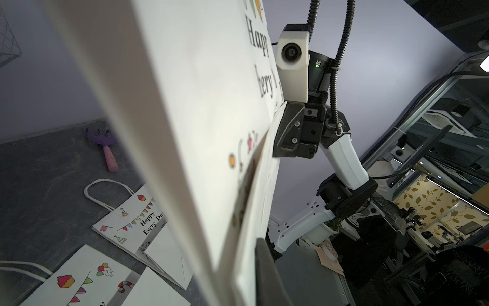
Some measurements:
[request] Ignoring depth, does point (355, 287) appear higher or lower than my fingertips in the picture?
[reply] Point (355, 287) is lower in the picture.
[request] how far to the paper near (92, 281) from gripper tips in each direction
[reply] The move is 31.2 cm left, 28.8 cm down and 13.6 cm forward.
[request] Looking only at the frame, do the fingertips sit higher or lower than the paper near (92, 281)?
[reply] In the frame, the fingertips appear higher than the paper near (92, 281).
